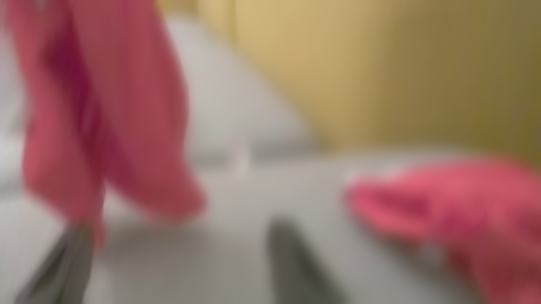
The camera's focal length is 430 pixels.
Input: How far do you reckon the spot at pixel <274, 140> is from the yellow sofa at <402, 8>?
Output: ~0.230 meters
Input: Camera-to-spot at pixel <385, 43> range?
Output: About 0.632 meters from the camera.
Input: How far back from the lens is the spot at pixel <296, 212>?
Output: Somewhere near 0.368 meters.
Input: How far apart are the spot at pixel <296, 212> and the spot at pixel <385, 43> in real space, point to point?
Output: It's about 0.349 meters.
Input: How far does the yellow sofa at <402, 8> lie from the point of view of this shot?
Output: 0.608 meters, roughly.
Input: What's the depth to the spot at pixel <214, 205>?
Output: I'd estimate 0.380 meters.
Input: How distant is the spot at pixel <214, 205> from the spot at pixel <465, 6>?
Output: That's roughly 0.419 meters.
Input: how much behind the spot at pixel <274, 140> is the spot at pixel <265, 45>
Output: 0.518 meters.
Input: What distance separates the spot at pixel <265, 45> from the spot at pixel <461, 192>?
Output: Somewhere around 0.958 meters.
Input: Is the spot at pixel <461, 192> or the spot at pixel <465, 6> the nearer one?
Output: It's the spot at pixel <461, 192>.
